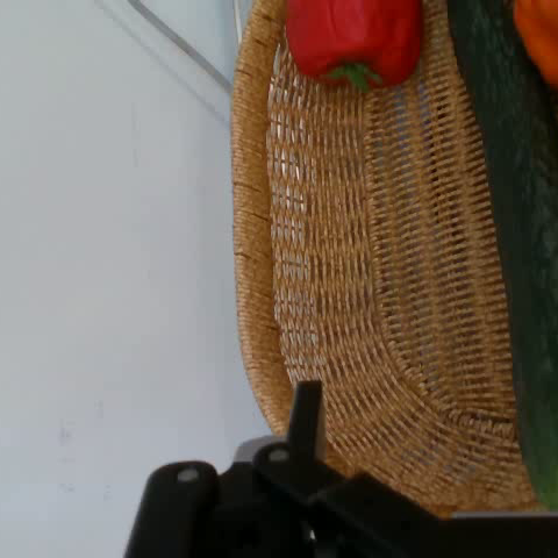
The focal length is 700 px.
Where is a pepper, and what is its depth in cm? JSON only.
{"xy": [362, 43], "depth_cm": 38.6}
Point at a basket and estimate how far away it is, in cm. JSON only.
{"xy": [372, 293], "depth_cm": 41.5}
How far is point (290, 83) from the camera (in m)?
0.443
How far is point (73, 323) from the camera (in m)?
0.450
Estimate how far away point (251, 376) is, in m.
0.367
